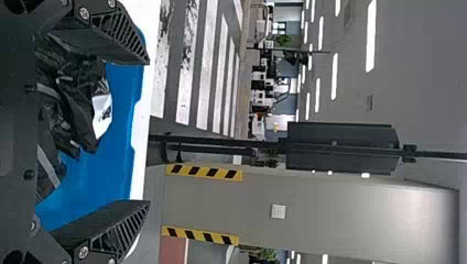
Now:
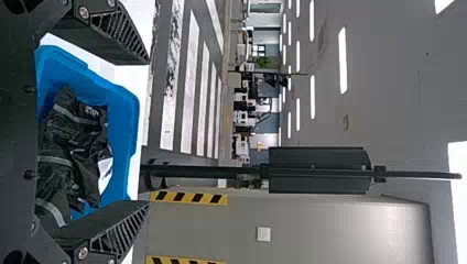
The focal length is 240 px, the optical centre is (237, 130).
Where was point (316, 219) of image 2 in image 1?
[334, 199]
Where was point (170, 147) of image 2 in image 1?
[185, 122]
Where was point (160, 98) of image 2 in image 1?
[176, 71]
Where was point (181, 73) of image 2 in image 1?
[198, 46]
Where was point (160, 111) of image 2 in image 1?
[176, 84]
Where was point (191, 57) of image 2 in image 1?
[208, 30]
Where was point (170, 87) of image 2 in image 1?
[186, 60]
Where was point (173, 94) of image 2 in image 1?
[190, 67]
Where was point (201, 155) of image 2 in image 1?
[216, 132]
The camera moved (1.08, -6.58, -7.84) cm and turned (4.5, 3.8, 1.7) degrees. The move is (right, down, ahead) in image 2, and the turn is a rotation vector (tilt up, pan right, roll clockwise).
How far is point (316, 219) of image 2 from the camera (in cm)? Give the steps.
Match in image 1: (334, 199)
Lens distortion: small
Corrected for the turn = (334, 199) rotated by (-4.5, -3.8, -1.7) degrees = (320, 215)
Parallax in x = 320 - 316 = 4 px, too small to triangulate
Depth ~ 230.1 cm
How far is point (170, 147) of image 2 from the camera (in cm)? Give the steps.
Match in image 1: (185, 122)
Lens distortion: small
Corrected for the turn = (185, 122) rotated by (-4.5, -3.8, -1.7) degrees = (168, 143)
Parallax in y = 143 - 147 = -4 px, too small to triangulate
Depth ~ 303.5 cm
